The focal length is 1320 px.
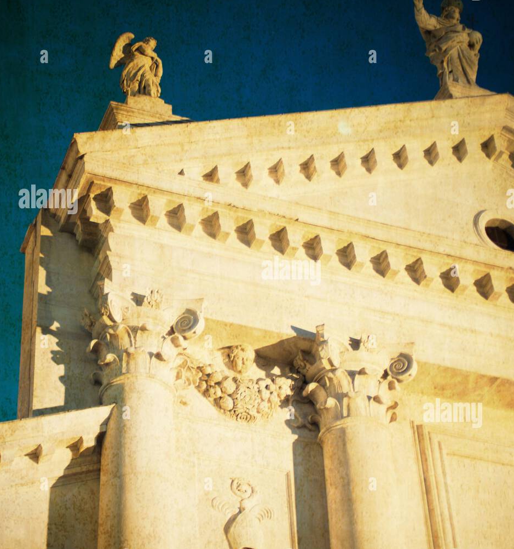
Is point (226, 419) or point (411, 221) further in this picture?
point (411, 221)

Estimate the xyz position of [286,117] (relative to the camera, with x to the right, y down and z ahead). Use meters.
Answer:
(0.43, -2.31, 19.52)

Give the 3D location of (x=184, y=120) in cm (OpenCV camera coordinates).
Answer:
(-108, -230, 1978)

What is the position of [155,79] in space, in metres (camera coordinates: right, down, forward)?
(-1.57, -3.01, 20.54)

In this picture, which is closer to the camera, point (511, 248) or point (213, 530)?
point (213, 530)

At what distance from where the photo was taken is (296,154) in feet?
64.6

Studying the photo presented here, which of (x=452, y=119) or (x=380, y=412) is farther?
(x=452, y=119)

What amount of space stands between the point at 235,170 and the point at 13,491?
5.90 m

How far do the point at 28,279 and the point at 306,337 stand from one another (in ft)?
13.6

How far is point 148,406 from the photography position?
1622 centimetres

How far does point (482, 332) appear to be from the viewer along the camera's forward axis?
19.5 m

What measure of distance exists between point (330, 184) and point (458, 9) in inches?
200

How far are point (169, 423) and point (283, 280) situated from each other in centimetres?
318

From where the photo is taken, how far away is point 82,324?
17.7 meters

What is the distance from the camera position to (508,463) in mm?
18994

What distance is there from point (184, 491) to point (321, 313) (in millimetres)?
3543

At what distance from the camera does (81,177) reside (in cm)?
1772

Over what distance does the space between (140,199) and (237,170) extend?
1.74 m

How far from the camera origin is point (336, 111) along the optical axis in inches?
785

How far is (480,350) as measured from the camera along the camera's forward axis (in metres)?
19.4

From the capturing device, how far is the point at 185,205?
18.2m
